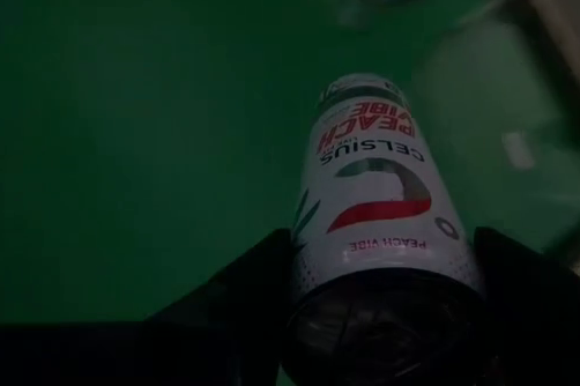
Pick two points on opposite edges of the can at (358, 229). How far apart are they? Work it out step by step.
Real size ≈ 4.6 cm
Edge pixels: (292, 229), (462, 229)
Size in the image = 462 − 292 = 170 px
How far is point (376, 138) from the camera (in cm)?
12.6
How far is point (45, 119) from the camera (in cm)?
30.5
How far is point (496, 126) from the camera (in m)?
0.36
